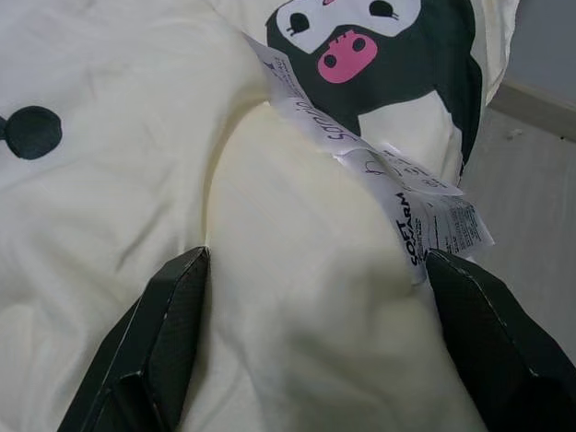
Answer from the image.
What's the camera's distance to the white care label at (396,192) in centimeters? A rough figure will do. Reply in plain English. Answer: About 10 cm.
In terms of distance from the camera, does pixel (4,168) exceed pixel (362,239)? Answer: Yes
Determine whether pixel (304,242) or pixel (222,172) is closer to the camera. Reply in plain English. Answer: Pixel (304,242) is closer to the camera.
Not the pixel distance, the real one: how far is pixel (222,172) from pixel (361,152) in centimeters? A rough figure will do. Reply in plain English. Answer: It comes to 4 cm.
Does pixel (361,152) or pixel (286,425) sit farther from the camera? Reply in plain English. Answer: Pixel (361,152) is the farther one.
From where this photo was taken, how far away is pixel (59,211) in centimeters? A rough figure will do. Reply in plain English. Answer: Its depth is about 11 cm.
